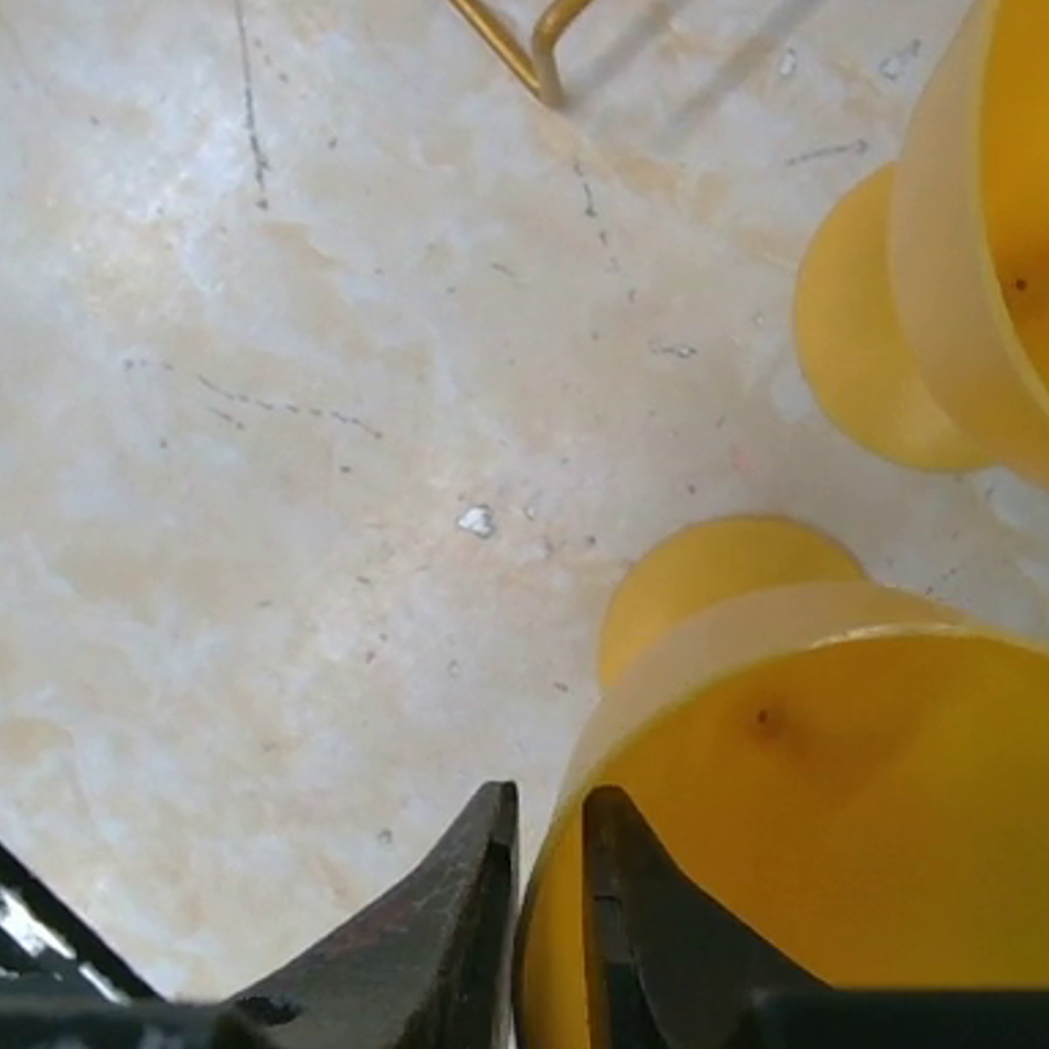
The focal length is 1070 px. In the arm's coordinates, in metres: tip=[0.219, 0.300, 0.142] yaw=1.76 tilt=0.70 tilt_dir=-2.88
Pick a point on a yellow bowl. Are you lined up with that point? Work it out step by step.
Yellow bowl: at (927, 799)
Spot straight below the gripper: (590, 642)
Offset right in the picture ≈ 0.061 m
Offset up in the picture ≈ -0.011 m
Picture right, in the arm's axes = (cos(yaw), sin(yaw)) = (cos(1.76), sin(1.76)) = (-0.188, 0.982)
Picture up, in the arm's axes = (-sin(yaw), cos(yaw)) = (-0.982, -0.188)
Move = offset right · picture right + offset up · picture up = 0.061 · (-0.188, 0.982) + (-0.011) · (-0.982, -0.188) = (-0.001, 0.062) m
Goal = tip + move = (0.219, 0.300) + (-0.001, 0.062) = (0.218, 0.362) m
Length of the move = √((-0.001)² + 0.062²) = 0.062 m
Lined up (within 0.02 m)? 0.062 ≥ 0.02, so no
